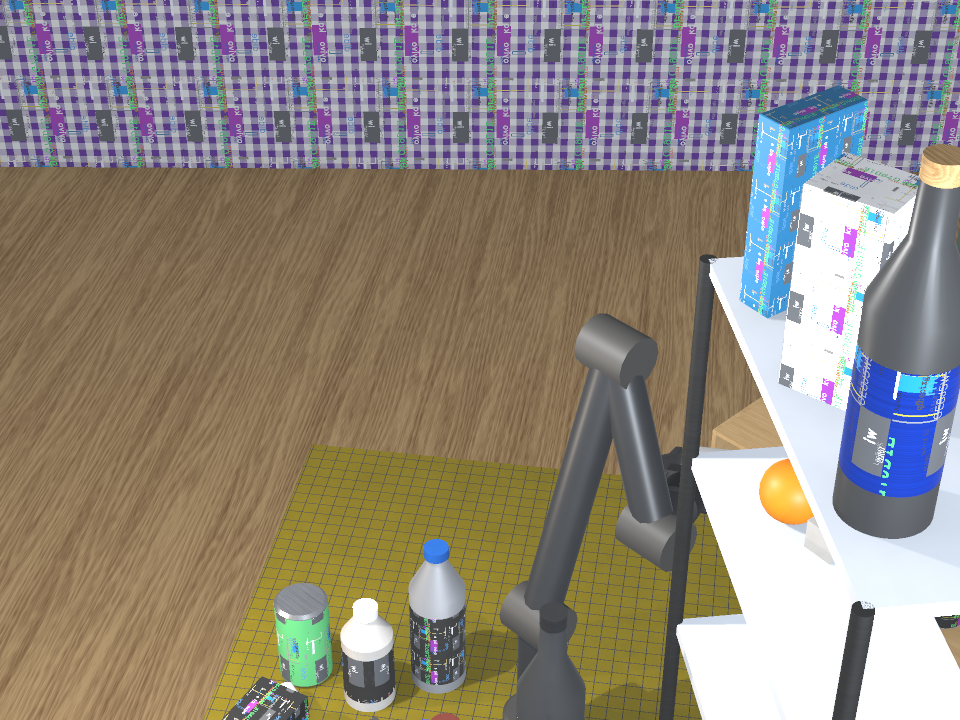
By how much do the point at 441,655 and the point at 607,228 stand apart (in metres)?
2.780

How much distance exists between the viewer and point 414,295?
4.406 m

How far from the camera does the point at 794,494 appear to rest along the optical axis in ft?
5.149

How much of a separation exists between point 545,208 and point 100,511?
1.683m

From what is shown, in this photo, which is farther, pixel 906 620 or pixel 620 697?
pixel 620 697

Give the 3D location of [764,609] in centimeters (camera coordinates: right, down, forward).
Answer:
(25.8, 22.6, 151.1)

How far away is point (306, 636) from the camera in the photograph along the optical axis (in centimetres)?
202.8

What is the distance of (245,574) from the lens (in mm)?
3522

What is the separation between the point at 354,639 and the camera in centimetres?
199.2

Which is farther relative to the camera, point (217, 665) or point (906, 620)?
point (217, 665)

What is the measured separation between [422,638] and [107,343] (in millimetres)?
2396

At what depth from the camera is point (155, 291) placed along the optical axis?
4.422 m

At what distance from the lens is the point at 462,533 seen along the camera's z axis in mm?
2319

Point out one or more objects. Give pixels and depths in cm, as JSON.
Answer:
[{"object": "box", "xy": [780, 180], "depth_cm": 140.3}]

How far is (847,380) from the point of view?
1.352m

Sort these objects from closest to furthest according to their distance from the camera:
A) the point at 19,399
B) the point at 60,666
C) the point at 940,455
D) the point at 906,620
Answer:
the point at 940,455, the point at 906,620, the point at 60,666, the point at 19,399

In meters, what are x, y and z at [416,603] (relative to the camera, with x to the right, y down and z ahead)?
(-0.076, 0.292, 1.999)

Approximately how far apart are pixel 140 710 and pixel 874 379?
2.333 metres
